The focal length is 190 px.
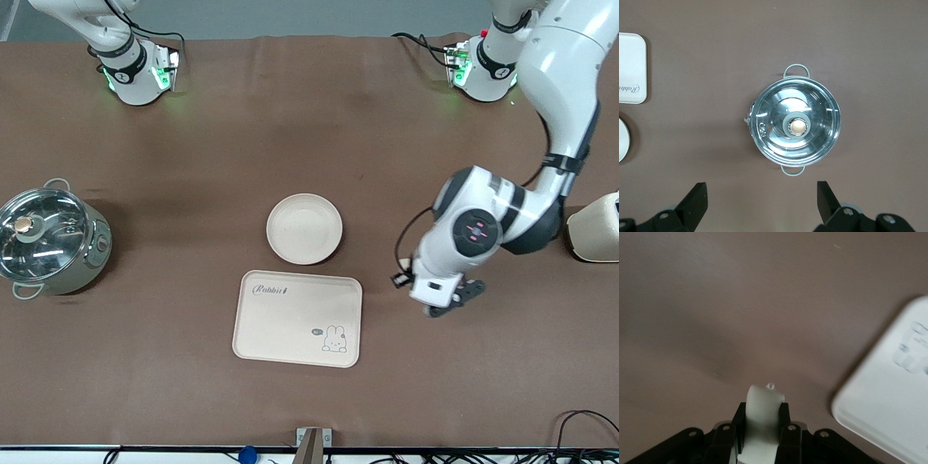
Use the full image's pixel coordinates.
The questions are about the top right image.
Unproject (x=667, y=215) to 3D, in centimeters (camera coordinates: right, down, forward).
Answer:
(-5.9, 5.5, 10.3)

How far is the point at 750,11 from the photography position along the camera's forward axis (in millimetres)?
587

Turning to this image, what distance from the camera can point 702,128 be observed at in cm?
62.8

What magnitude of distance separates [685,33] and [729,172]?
48.2 centimetres

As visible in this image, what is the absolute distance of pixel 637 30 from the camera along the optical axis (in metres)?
0.59

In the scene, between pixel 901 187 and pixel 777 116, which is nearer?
pixel 777 116

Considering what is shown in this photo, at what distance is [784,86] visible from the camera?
1.707 feet

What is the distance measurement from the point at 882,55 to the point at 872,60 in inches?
1.42

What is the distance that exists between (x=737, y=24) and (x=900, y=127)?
0.64 m

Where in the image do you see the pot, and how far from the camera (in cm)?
(796, 126), 44.4 cm

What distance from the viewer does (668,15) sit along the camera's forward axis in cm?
58.5

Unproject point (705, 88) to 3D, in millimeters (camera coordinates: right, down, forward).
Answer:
(-227, -94, 613)

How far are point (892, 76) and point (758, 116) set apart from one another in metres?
0.47

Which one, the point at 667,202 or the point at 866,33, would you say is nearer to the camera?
the point at 866,33

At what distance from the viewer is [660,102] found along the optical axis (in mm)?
616

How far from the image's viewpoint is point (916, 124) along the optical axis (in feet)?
2.08

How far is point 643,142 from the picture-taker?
631 mm
